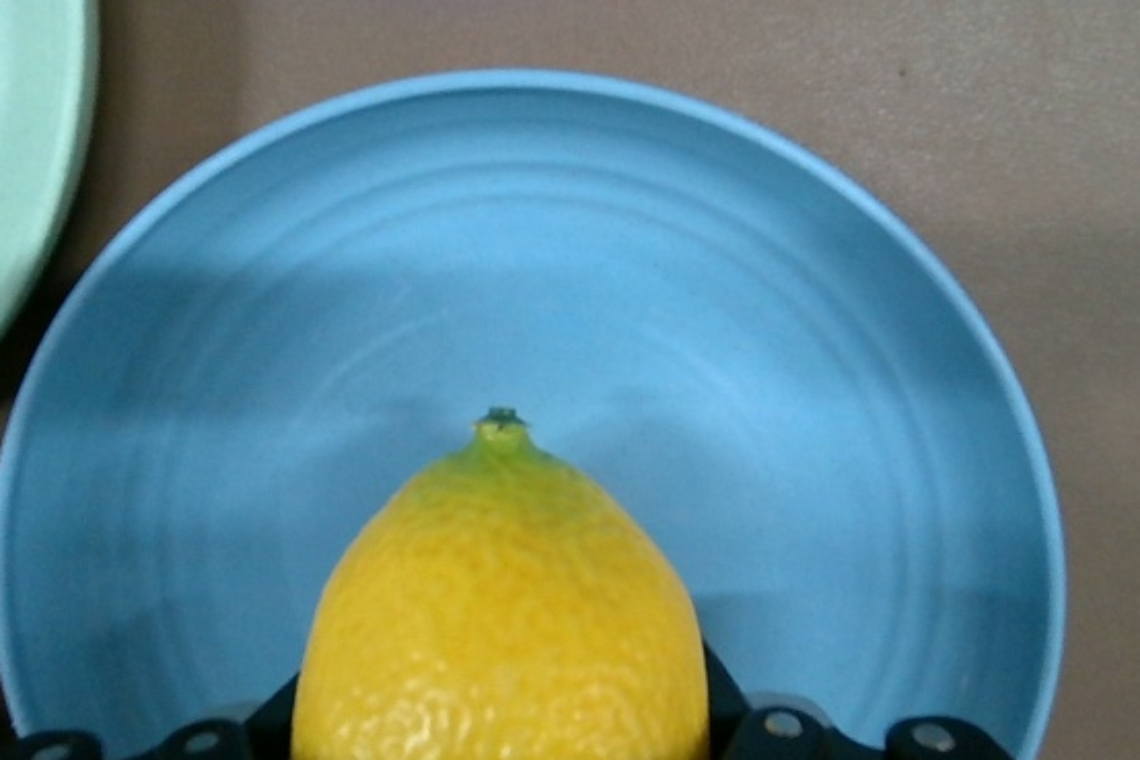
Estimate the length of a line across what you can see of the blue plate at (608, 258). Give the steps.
Physical size ≈ 17.7 cm
Opposite edges: (14, 410), (1031, 419)
Apparent size = √((1031 − 14)² + (419 − 410)²) = 1017 px
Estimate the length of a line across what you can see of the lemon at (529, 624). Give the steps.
Physical size ≈ 5.5 cm
Opposite edges: (313, 624), (696, 624)
Apparent size = 696 − 313 = 383 px
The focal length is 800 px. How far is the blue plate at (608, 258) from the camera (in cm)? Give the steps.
Depth = focal length × physical size / apparent size = 800 × 17.7 / 1017 = 13.9 cm
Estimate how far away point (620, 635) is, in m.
0.103
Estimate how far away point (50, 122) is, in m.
0.135
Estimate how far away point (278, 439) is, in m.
0.162
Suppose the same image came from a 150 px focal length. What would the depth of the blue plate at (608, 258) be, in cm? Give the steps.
Depth = focal length × physical size / apparent size = 150 × 17.7 / 1017 = 2.6 cm
